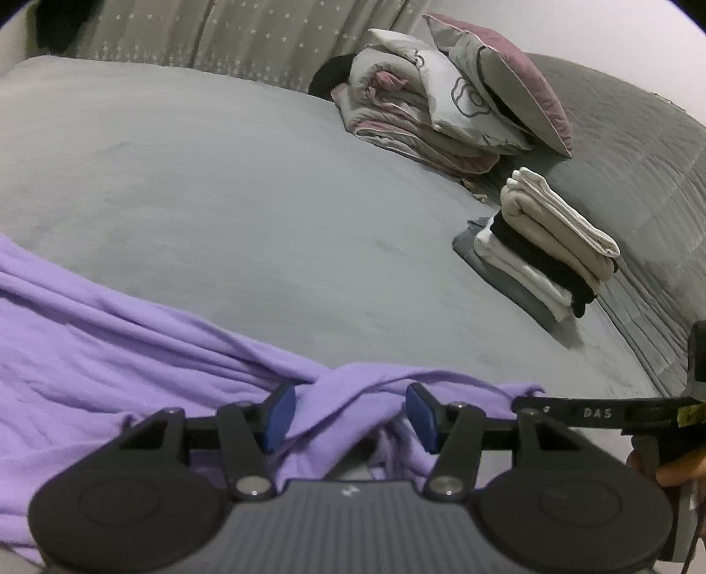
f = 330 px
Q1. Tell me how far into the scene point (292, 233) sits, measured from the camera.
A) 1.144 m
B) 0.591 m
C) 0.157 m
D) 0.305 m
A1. D)

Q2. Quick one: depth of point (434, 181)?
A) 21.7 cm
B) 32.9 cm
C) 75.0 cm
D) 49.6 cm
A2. C)

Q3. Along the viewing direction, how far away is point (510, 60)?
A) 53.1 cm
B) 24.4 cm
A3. A)

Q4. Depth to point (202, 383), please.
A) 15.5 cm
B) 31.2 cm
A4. A)

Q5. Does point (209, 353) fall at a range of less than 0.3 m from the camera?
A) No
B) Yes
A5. B)

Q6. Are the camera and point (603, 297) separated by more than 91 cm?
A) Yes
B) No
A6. B)

